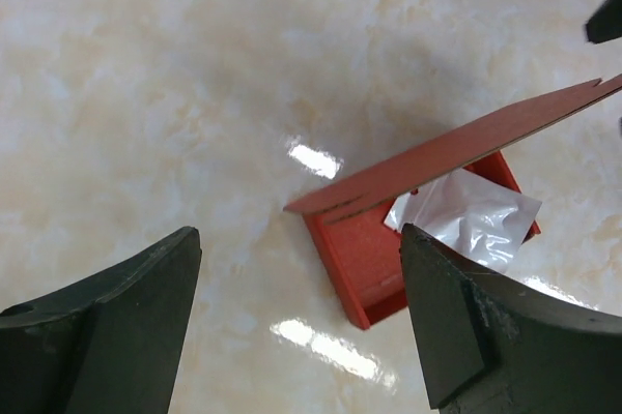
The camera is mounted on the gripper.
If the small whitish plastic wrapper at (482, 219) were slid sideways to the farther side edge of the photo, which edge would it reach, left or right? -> Left.
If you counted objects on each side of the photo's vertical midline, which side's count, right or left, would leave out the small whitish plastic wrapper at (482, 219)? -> Left.
